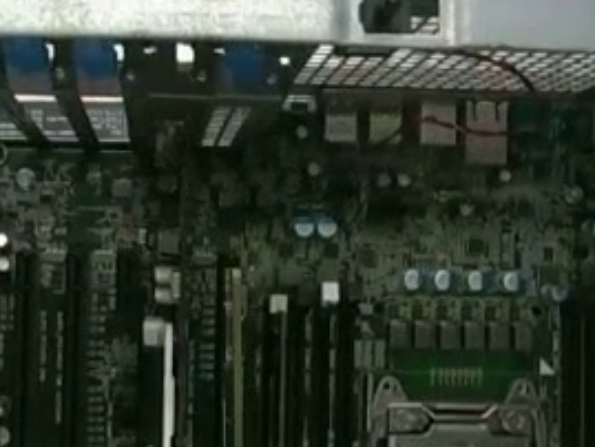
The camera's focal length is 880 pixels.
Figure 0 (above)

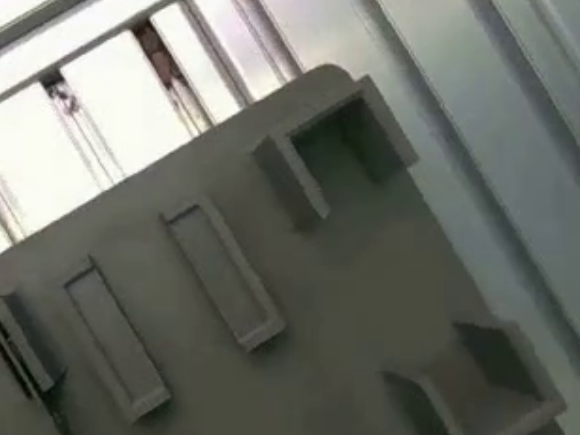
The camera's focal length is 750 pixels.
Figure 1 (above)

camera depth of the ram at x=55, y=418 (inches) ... 10.1
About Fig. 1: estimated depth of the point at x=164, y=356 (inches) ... 10.5
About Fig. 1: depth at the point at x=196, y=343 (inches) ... 10.6
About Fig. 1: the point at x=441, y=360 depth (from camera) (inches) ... 11.3
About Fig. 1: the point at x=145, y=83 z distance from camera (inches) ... 11.0
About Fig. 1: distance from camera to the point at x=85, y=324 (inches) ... 10.0
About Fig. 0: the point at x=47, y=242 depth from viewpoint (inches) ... 13.7
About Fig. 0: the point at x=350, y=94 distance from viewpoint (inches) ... 13.1
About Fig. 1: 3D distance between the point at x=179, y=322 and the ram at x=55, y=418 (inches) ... 2.2
